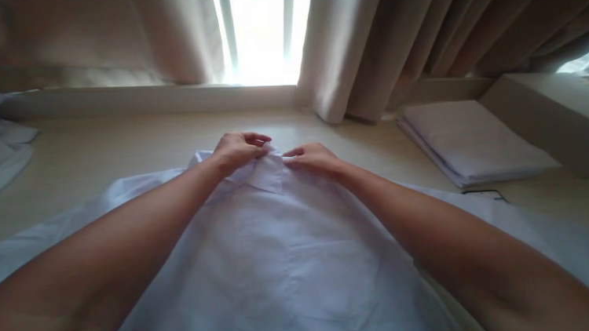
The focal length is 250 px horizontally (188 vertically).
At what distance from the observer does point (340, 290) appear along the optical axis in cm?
35.7

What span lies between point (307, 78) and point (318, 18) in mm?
159

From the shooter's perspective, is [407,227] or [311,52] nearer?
[407,227]

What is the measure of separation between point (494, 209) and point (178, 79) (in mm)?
710

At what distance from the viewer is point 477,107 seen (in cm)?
55.0

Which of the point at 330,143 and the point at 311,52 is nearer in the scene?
the point at 311,52

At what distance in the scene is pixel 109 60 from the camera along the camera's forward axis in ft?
1.713

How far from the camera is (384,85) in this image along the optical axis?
1.646 ft

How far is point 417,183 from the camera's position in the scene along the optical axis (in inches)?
19.97

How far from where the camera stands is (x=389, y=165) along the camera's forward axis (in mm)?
549

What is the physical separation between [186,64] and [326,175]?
1.435 feet

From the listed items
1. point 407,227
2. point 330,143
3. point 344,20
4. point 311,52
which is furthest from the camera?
point 330,143

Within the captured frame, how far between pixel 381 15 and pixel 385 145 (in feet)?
1.162

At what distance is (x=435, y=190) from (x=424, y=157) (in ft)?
0.356

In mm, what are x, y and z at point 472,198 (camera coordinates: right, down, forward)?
(319, 77, 458)

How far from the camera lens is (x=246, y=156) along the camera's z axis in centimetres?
39.0

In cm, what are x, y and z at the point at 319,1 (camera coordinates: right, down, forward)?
(4.4, -38.4, 38.6)

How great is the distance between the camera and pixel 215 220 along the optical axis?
16.23 inches

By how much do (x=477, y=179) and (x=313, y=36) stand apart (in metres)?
0.474

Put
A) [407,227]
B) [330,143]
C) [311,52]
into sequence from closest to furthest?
1. [407,227]
2. [311,52]
3. [330,143]

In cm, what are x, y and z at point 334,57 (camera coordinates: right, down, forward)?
(7.8, -28.0, 44.7)

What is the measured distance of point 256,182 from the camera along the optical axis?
452mm
